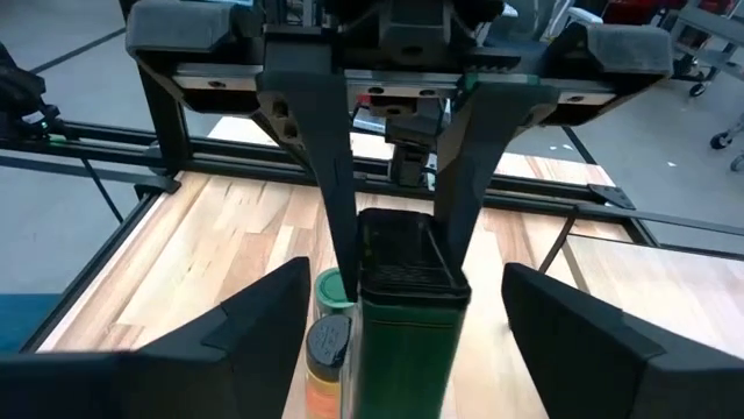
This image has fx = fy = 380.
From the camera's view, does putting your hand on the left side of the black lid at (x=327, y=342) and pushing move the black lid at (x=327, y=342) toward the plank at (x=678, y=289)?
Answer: yes
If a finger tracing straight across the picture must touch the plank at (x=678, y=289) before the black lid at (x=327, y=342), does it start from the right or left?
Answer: right
